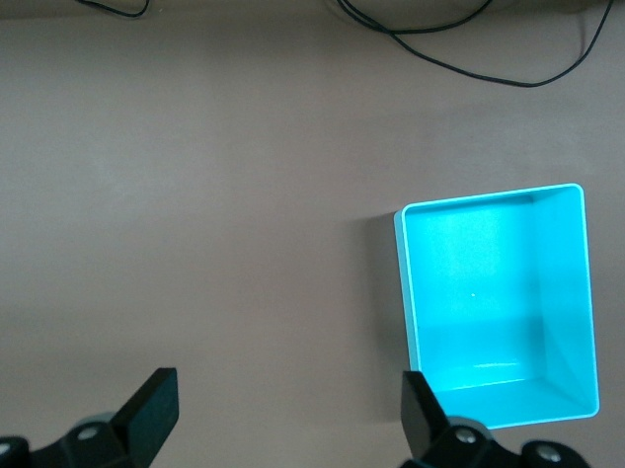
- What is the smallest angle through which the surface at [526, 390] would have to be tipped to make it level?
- 86°
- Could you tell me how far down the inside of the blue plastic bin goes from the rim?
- 9.5 centimeters
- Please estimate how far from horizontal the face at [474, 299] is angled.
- 0°
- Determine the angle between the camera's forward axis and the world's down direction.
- 3°
